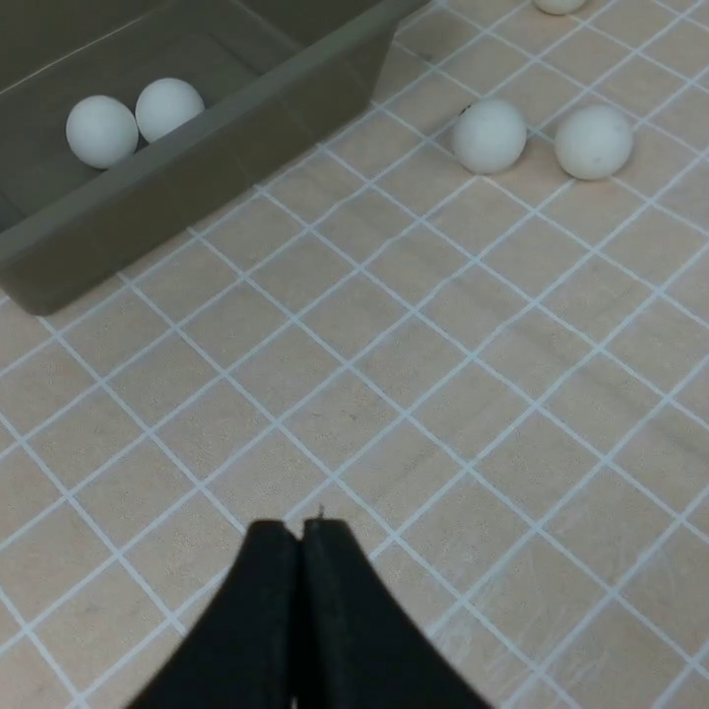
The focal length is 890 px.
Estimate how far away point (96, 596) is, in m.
0.384
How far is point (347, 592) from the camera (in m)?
0.093
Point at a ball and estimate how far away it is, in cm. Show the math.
Pixel: (487, 134)
Edge pixels: (452, 137), (526, 137)
Size in pixels = 526 - 452 = 74 px
Actual size ≈ 3.9 cm
Depth = focal length * actual size / size in pixels = 890 * 3.9 / 74 = 46.9 cm
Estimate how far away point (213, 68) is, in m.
0.563
